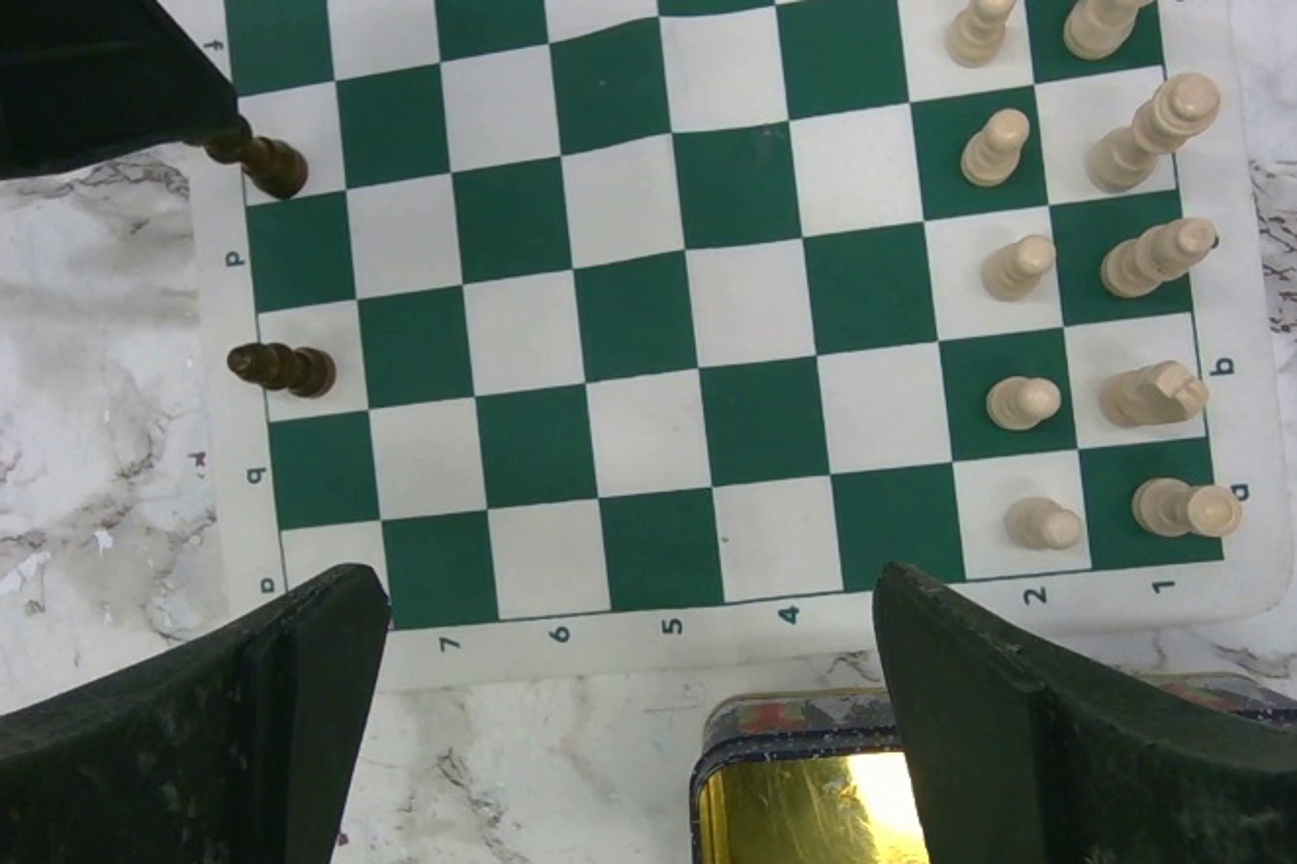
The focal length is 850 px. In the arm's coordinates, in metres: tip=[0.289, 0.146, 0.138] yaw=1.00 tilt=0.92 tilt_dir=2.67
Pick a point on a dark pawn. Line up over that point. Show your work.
Dark pawn: at (279, 367)
Spot straight below the gripper: (690, 552)
Offset right in the image ≈ -0.121 m
Offset up in the image ≈ 0.058 m
Image right, in the arm's axes = (cos(yaw), sin(yaw)) = (cos(1.00), sin(1.00)) = (0.540, 0.841)
Image up, in the arm's axes = (-sin(yaw), cos(yaw)) = (-0.841, 0.540)
Move = offset right × image right + offset up × image up = -0.121 × (0.540, 0.841) + 0.058 × (-0.841, 0.540) = (-0.114, -0.070) m
New position = tip + move = (0.289, 0.146) + (-0.114, -0.070) = (0.175, 0.076) m
Distance to move = √((-0.114)² + (-0.070)²) = 0.134 m
Already lined up (within 0.02 m)? 0.134 ≥ 0.02, so no
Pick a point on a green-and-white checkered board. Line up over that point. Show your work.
Green-and-white checkered board: at (635, 234)
Spot straight below the gripper: (690, 552)
Offset right in the image ≈ -0.015 m
Offset up in the image ≈ 0.102 m
Image right, in the arm's axes = (cos(yaw), sin(yaw)) = (cos(1.00), sin(1.00)) = (0.540, 0.841)
Image up, in the arm's axes = (-sin(yaw), cos(yaw)) = (-0.841, 0.540)
Move = offset right × image right + offset up × image up = -0.015 × (0.540, 0.841) + 0.102 × (-0.841, 0.540) = (-0.094, 0.042) m
New position = tip + move = (0.289, 0.146) + (-0.094, 0.042) = (0.195, 0.188) m
Distance to move = √((-0.094)² + 0.042²) = 0.103 m
Already lined up (within 0.02 m)? 0.103 ≥ 0.02, so no
